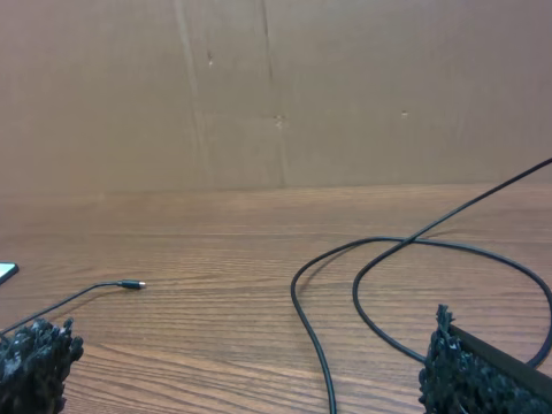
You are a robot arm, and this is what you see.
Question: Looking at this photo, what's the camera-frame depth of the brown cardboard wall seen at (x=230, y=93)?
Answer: 611 mm

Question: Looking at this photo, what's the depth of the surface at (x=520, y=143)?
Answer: 546 mm

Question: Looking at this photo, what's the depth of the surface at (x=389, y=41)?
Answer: 527 mm

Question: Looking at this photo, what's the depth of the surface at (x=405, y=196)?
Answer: 569 mm

